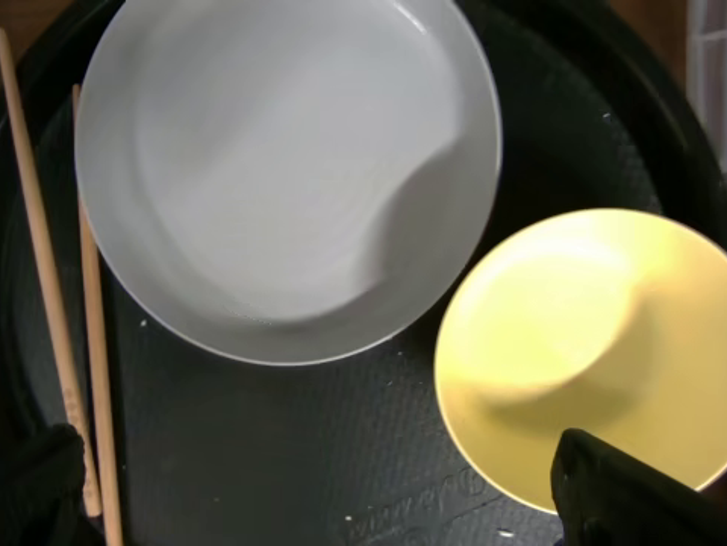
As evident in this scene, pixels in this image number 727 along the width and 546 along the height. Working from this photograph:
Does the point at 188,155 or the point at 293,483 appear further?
the point at 293,483

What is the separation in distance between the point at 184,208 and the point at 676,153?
218 millimetres

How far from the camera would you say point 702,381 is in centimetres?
21.3

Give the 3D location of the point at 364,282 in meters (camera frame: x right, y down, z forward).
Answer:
(0.000, 0.005, 0.235)

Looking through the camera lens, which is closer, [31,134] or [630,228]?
[630,228]

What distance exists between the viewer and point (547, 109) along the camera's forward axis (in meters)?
0.227

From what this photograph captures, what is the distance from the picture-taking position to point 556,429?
23.9 cm

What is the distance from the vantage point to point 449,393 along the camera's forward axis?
20.7 cm

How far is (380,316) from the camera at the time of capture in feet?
0.742

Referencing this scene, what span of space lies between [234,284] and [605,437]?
0.613ft

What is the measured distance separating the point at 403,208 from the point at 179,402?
14.9cm

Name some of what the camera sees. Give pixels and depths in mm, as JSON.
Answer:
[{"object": "chopsticks", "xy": [56, 307], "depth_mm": 225}, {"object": "plate", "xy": [291, 169], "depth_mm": 229}]

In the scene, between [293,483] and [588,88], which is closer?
[588,88]

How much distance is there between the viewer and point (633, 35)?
208 millimetres

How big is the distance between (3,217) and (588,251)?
0.280m

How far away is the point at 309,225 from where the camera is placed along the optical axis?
23.3cm

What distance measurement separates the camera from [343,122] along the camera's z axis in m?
0.227

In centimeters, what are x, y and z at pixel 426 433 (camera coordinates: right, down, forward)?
(3.0, 7.8, 24.5)
